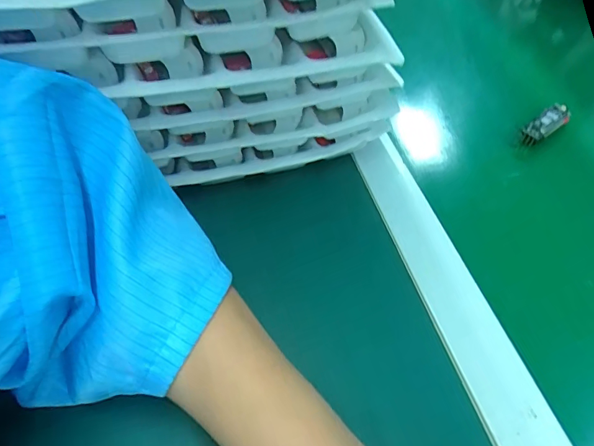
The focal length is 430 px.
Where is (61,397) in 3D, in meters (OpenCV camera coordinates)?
(-0.123, 0.091, 0.225)

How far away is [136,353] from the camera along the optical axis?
18.7 centimetres

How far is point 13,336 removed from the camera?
16.4cm

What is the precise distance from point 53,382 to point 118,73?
171 mm

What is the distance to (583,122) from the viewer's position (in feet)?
2.54

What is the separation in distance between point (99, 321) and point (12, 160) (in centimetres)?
7.4

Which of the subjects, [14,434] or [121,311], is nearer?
[121,311]

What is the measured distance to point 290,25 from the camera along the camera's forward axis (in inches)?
9.10

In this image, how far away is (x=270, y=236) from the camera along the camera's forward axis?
1.223 ft

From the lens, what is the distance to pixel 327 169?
343mm

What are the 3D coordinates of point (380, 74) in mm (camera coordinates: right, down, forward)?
(55, -97, 285)

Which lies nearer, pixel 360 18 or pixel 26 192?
pixel 26 192

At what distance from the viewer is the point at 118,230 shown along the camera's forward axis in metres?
0.19

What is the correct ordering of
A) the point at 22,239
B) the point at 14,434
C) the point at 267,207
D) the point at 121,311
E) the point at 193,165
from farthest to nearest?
1. the point at 267,207
2. the point at 193,165
3. the point at 14,434
4. the point at 121,311
5. the point at 22,239

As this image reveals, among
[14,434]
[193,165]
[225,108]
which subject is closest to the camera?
[14,434]

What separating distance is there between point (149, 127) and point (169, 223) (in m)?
0.07

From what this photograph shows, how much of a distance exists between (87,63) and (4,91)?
0.208ft

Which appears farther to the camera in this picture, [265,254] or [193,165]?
[265,254]

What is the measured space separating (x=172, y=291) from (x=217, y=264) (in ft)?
0.11

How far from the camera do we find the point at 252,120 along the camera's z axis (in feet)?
0.94

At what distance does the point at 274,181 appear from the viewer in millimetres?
338

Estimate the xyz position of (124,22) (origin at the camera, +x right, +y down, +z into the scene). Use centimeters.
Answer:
(-8.5, -9.8, 21.1)

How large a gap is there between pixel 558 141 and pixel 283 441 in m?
0.85
